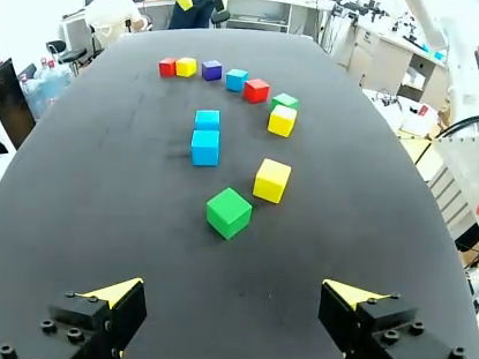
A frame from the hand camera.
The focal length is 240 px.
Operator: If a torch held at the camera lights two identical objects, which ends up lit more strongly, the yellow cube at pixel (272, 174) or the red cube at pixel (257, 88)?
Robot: The yellow cube.
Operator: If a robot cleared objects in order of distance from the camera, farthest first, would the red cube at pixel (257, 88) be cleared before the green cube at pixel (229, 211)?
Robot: Yes.
